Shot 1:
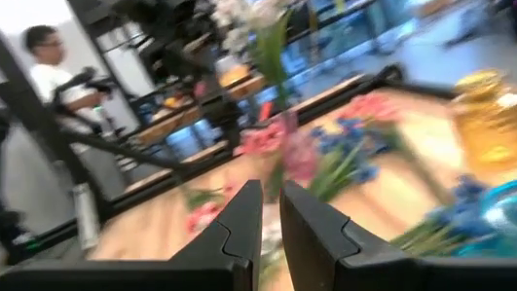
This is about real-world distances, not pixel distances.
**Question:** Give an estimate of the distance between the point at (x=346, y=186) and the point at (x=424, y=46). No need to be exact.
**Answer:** roughly 161 in

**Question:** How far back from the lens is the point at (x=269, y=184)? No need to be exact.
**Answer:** About 21 in from the camera.

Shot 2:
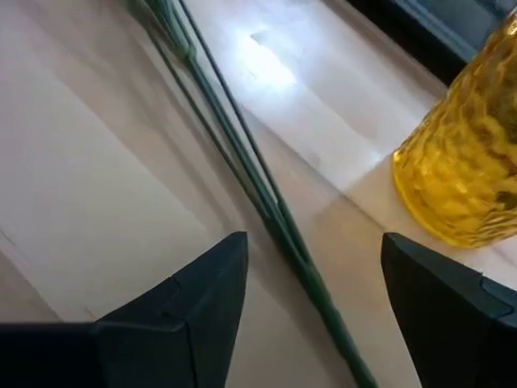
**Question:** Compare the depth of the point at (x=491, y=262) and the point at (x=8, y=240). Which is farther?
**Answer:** The more distant is the point at (x=491, y=262).

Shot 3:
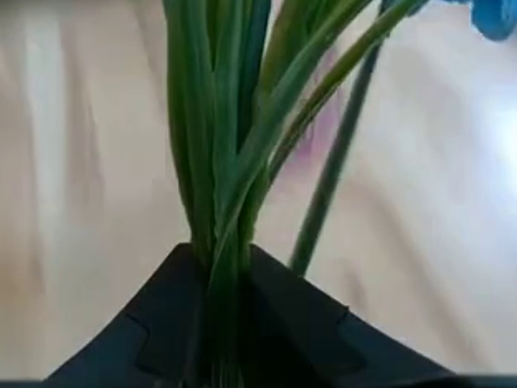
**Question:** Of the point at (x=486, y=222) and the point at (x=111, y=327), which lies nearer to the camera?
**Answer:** The point at (x=111, y=327).

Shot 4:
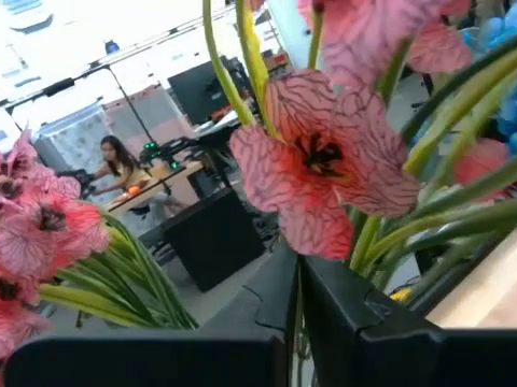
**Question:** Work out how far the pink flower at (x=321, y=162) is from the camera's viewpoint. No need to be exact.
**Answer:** Depth: 3 in.

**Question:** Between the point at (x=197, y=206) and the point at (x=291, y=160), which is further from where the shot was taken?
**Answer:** Farther: the point at (x=197, y=206)

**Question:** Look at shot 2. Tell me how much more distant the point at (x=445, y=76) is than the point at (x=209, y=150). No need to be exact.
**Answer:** 3 in more distance.

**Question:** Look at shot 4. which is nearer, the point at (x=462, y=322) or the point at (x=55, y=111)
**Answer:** The point at (x=462, y=322) is closer to the camera.

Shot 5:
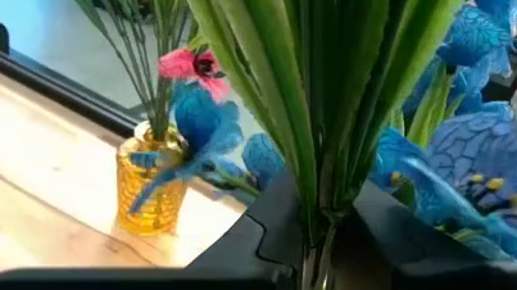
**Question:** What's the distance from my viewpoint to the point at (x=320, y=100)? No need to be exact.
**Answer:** Looks like 3 in.

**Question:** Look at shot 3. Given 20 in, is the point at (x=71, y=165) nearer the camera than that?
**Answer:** yes

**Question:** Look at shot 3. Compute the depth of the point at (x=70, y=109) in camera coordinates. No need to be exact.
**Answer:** Roughly 14 in from the viewpoint.

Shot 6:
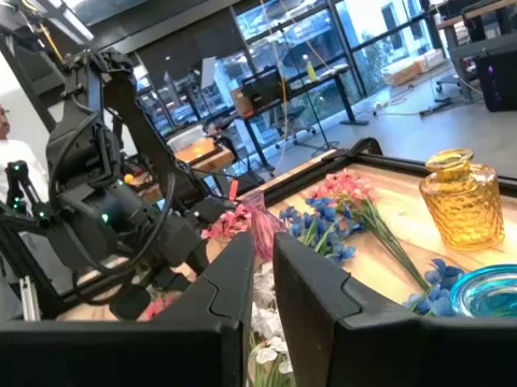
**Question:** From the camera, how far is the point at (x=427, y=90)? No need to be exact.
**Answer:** It's about 177 in away.

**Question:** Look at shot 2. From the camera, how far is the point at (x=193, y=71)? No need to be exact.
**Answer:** Roughly 6 in.

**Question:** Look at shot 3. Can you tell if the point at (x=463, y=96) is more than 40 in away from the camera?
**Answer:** no

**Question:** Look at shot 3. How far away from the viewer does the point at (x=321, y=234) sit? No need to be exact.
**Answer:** Depth: 13 in.

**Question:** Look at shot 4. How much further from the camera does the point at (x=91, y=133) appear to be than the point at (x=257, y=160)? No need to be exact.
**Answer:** Something like 135 in.

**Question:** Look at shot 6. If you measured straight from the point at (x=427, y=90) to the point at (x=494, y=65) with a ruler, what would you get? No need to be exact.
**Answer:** The distance is about 65 in.

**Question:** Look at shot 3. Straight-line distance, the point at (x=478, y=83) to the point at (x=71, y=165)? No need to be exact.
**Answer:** Roughly 12 in in a straight line.

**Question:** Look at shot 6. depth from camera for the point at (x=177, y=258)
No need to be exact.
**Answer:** The point at (x=177, y=258) sits about 15 in away.

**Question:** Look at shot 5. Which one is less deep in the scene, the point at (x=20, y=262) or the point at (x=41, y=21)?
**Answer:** The point at (x=20, y=262) is closest.

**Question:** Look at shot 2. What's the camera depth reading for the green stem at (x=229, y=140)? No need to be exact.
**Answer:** It's 5 in away.

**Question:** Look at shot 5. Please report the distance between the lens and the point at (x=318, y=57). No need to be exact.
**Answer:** 3 in.

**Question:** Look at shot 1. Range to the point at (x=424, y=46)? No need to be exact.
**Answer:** The point at (x=424, y=46) sits about 152 in away.

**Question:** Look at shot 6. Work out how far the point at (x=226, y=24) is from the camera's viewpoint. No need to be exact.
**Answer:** It's 178 in away.

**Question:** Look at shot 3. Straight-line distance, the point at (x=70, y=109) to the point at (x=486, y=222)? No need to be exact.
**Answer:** Roughly 11 in.

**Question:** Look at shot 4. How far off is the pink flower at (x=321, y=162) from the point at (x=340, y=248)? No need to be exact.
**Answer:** I'd say 1 in.

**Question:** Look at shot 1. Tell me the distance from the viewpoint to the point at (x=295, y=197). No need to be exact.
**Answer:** It's 4 in away.

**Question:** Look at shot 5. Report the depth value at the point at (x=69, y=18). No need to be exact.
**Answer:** About 115 in from the camera.

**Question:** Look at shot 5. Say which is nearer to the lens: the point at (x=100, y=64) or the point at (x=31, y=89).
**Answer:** The point at (x=31, y=89) is the nearer one.

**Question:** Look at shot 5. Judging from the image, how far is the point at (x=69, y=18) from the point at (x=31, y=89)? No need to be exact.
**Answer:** That's roughly 106 in.

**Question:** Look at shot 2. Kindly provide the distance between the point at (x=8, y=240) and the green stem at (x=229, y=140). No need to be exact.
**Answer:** About 3 in, straight-line.

